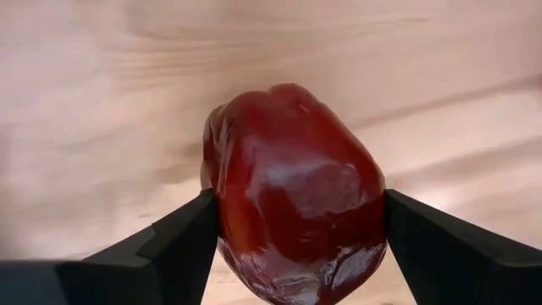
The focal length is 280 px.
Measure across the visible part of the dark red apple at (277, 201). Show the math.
True span: about 5.6 cm
Endpoints: (220, 217), (381, 174)
Apparent span = sqrt((381 - 220)^2 + (217 - 174)^2) = 167 px
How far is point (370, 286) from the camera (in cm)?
25.5
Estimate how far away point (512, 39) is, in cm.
14.8
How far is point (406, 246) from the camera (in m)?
0.085
